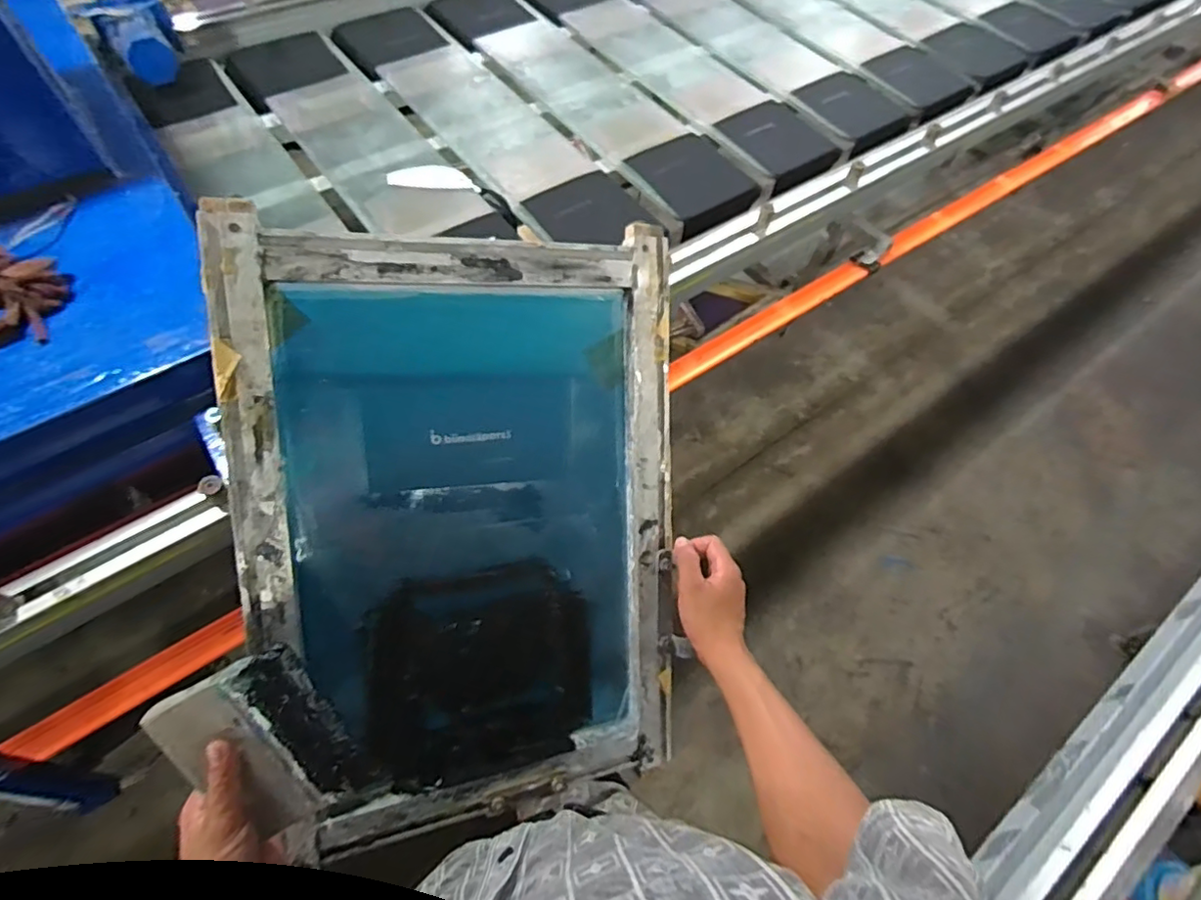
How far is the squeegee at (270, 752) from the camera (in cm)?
42.7
